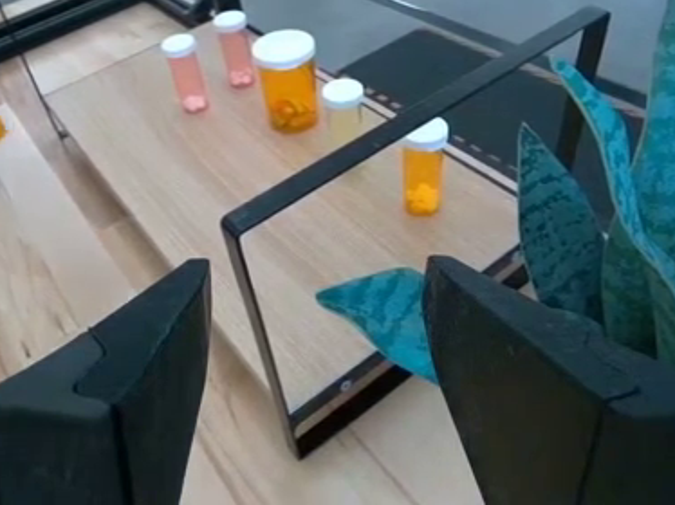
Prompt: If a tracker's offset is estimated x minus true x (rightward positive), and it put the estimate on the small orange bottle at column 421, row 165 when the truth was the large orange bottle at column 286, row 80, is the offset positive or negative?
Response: positive

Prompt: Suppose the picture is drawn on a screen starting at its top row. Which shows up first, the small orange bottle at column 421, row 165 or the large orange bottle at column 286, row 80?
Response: the large orange bottle

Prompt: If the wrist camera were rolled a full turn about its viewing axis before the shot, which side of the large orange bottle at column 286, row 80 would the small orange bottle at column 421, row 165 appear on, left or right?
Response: right

